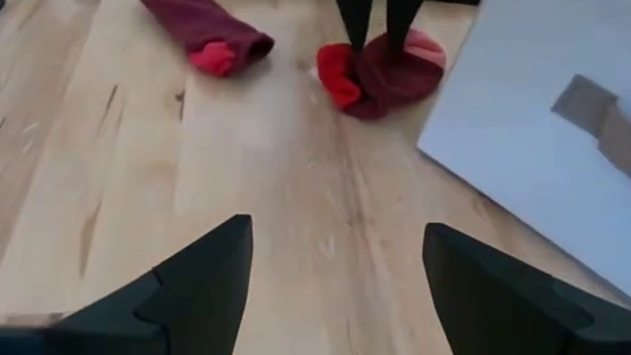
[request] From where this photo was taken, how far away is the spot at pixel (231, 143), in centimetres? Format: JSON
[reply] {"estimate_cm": 31.4}
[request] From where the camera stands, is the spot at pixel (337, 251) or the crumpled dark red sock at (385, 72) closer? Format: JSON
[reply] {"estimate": "spot at pixel (337, 251)"}
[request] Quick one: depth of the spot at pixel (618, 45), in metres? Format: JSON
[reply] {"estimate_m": 0.212}
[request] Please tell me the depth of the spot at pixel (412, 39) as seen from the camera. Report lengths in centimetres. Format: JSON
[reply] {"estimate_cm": 38.7}
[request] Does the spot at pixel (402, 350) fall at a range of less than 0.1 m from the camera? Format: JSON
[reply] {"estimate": false}
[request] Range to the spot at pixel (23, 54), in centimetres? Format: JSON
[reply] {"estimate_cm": 33.9}
